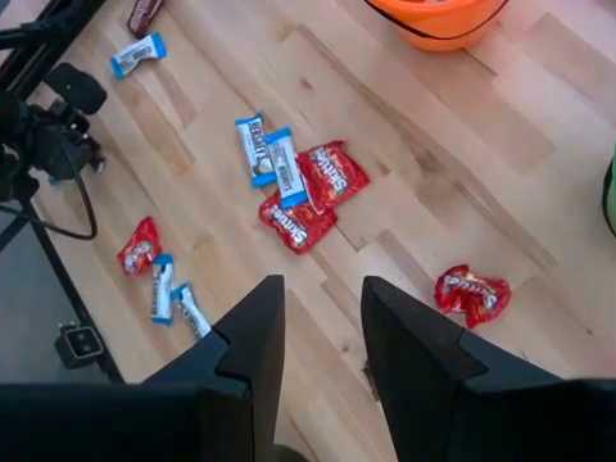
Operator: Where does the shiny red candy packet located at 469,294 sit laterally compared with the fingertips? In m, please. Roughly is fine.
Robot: Right by 0.16 m.
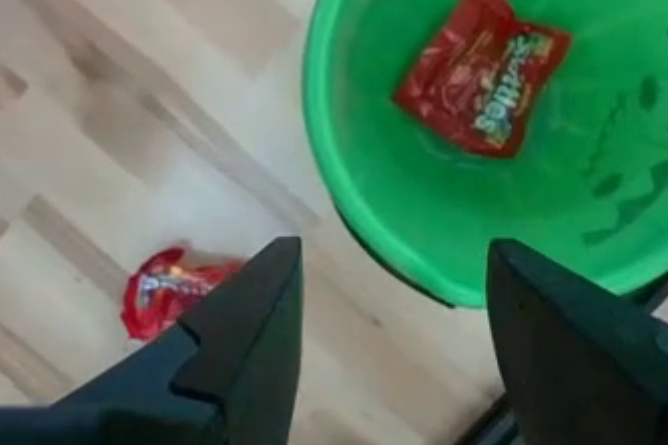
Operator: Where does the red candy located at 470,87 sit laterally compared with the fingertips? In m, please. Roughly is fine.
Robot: Right by 0.05 m.
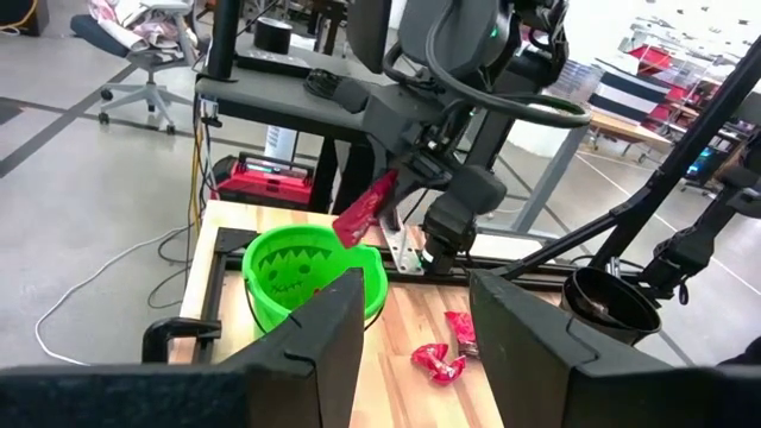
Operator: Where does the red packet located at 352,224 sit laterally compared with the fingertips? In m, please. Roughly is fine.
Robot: Left by 0.04 m.
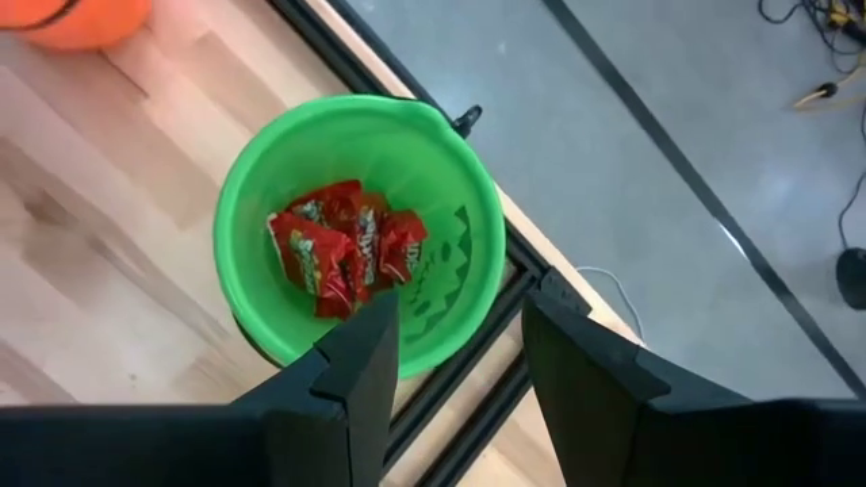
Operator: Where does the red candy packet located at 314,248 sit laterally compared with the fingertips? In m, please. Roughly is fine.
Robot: Left by 0.09 m.
